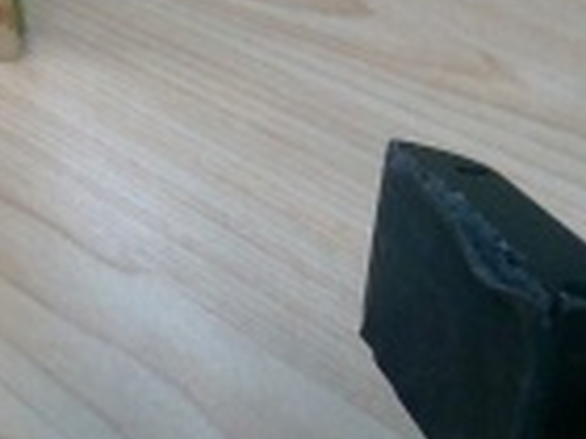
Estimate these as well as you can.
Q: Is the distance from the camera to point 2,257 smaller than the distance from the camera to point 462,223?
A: No
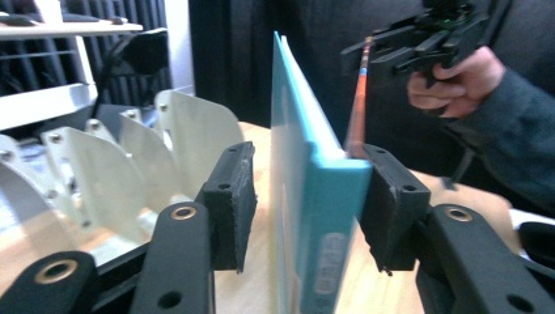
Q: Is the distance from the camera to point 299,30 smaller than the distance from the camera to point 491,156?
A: No
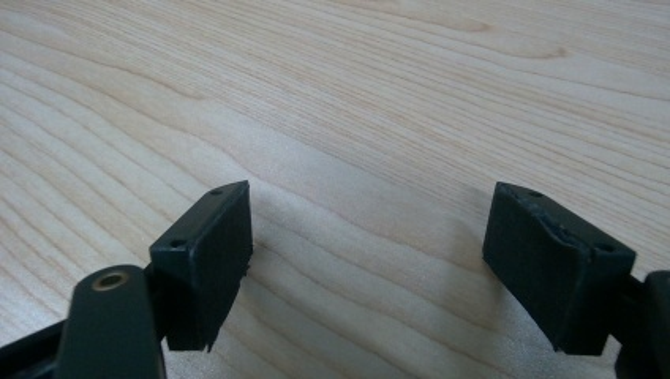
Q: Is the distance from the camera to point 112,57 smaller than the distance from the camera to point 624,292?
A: No
